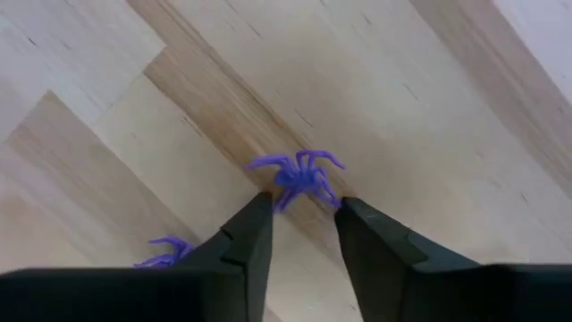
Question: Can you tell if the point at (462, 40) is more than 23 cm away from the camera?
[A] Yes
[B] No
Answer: B

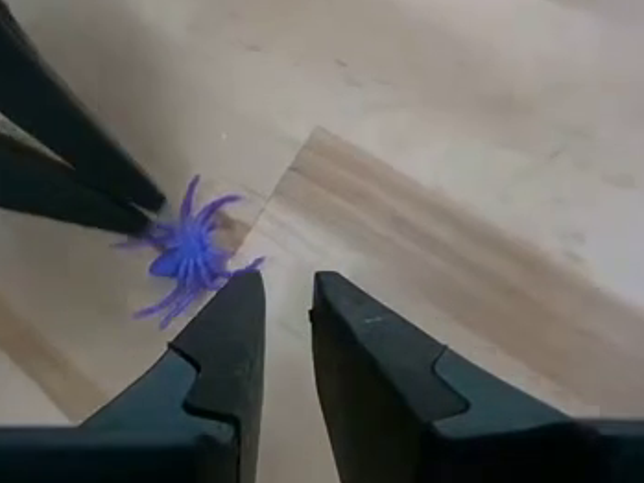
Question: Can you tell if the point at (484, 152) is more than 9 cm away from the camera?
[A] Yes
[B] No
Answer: A

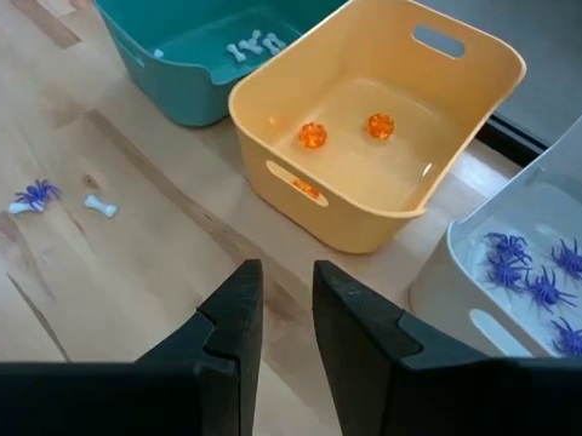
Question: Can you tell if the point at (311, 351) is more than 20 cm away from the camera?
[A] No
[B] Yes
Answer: B

